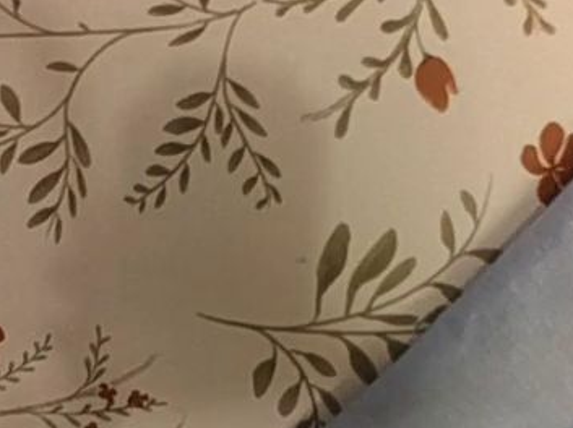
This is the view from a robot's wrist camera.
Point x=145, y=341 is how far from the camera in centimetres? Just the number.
10.5

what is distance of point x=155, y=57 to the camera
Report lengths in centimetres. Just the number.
9.7

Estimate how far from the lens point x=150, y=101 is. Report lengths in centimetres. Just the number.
9.8

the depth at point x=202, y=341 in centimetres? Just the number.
10.6

